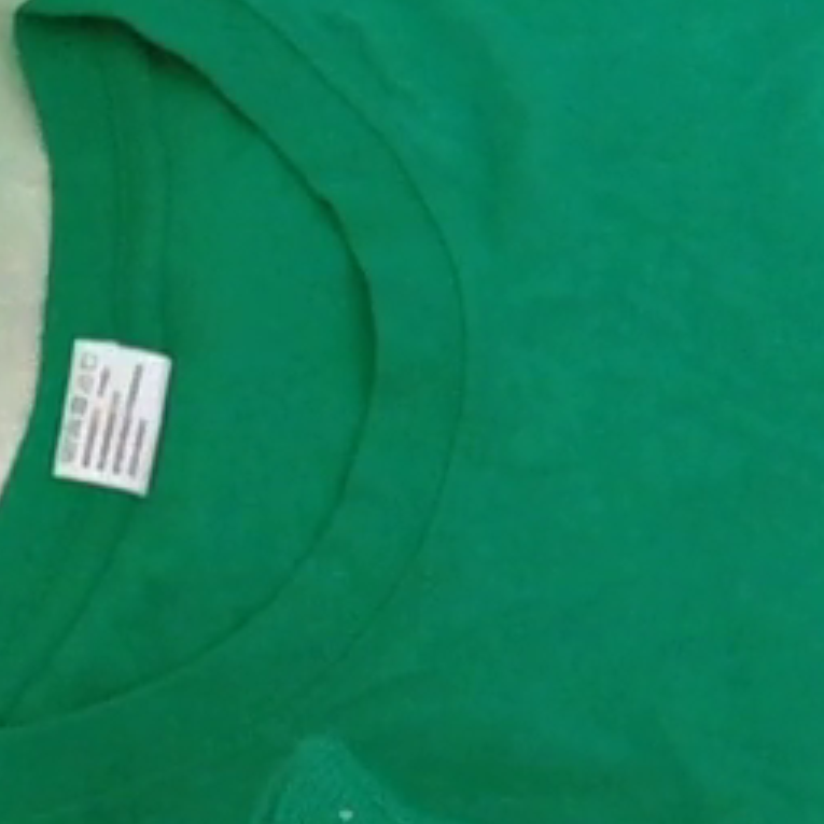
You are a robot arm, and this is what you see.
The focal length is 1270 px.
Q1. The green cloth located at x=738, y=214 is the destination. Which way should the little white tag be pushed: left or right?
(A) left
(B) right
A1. B

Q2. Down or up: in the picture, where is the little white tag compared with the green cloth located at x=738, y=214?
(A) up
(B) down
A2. B

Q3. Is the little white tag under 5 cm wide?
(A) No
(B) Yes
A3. B

